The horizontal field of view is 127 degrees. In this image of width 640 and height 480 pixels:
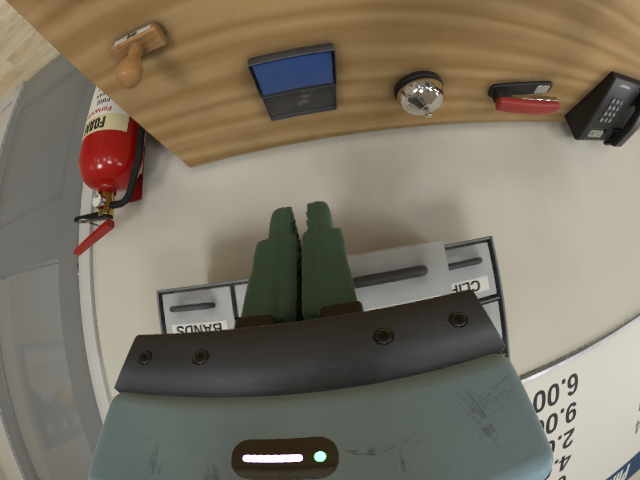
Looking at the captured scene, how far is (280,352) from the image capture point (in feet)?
0.199

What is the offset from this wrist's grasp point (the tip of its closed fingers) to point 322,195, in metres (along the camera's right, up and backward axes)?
(0.013, 0.075, -0.377)

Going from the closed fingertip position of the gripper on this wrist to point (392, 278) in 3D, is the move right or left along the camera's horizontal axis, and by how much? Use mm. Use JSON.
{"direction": "right", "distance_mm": 56}

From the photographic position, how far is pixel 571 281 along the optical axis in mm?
460

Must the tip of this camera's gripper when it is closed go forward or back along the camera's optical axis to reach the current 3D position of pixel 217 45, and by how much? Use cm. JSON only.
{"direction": "forward", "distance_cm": 12.1}

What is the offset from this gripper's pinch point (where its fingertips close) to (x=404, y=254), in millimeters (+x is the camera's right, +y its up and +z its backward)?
(74, -18, -64)

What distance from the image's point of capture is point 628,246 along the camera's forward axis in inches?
17.81

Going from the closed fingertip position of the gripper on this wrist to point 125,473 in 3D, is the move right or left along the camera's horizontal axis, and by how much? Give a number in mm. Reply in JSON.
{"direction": "left", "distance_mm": 31}

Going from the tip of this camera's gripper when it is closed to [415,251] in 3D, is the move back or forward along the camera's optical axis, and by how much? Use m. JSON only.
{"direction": "forward", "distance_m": 0.064}

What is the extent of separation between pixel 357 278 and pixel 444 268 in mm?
76

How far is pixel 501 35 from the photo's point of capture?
280 millimetres

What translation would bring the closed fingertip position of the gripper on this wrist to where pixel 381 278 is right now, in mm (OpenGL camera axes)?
(49, -32, -33)

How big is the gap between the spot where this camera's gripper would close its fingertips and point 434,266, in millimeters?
118

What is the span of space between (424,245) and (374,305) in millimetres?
61

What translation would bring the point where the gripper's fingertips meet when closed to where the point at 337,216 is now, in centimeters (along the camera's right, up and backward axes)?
(4.0, 3.6, -36.8)

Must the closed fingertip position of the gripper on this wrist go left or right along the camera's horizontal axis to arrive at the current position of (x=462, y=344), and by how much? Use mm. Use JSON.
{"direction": "right", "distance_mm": 38}

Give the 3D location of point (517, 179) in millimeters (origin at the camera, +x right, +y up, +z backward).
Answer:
(420, 129, -508)

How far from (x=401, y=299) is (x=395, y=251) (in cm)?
3.7

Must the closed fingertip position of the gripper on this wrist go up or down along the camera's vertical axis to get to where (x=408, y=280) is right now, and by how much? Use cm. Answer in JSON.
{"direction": "down", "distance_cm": 3.8}

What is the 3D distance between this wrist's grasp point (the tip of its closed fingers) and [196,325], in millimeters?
270
